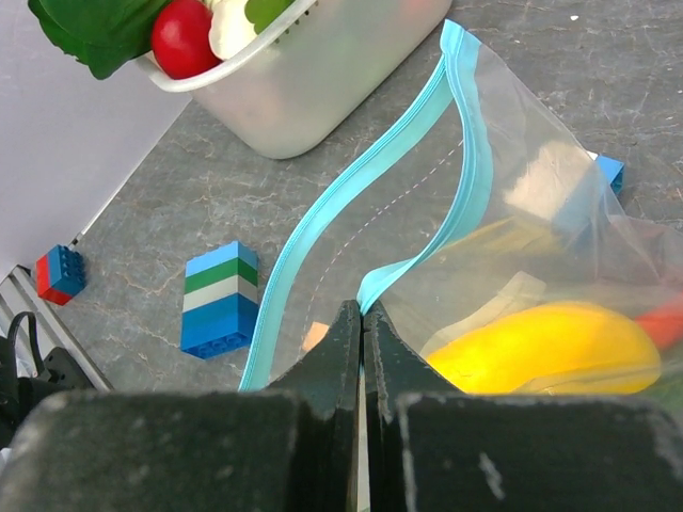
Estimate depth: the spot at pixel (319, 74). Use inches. I'd estimate 17.2 in.
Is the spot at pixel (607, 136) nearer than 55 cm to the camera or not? Yep
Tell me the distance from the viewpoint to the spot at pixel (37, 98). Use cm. The camera is 61.9 cm from the spot at pixel (37, 98).
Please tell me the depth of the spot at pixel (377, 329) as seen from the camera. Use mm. Estimated at 116 mm.
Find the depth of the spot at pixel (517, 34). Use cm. It's 45.6 cm away.
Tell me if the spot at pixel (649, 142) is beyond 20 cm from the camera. Yep
